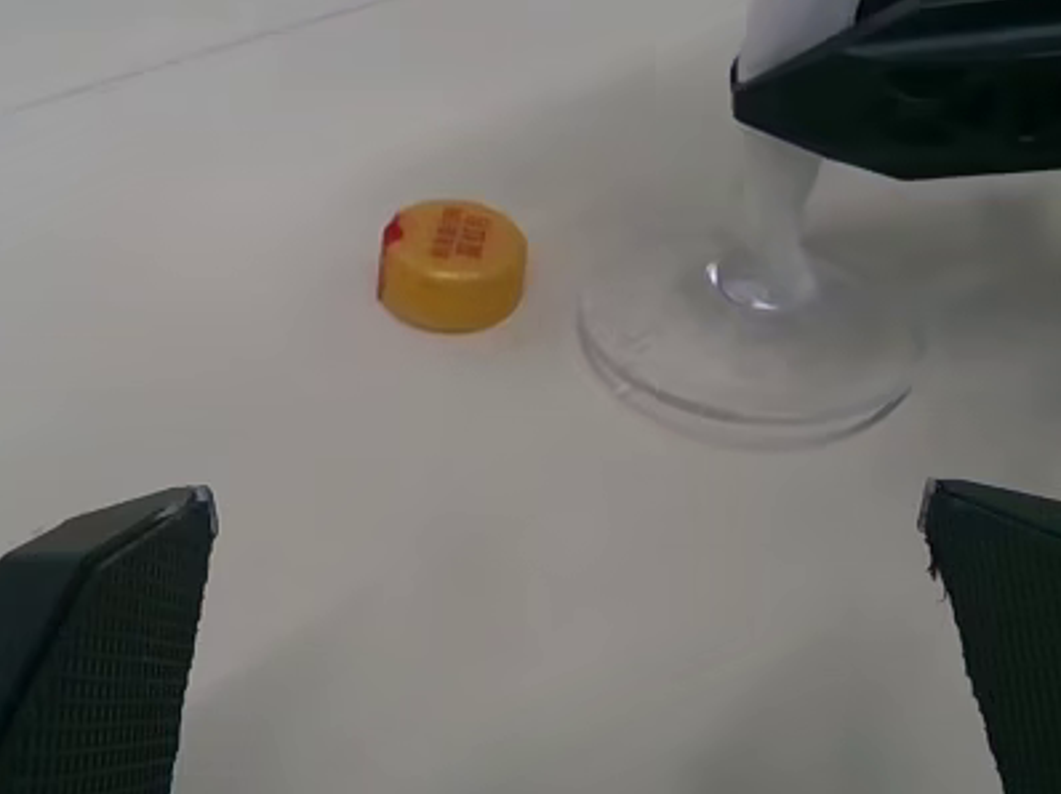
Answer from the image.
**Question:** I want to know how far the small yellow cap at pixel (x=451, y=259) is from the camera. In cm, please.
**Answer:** 20.4cm.

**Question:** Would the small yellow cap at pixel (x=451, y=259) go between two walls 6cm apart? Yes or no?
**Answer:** Yes.

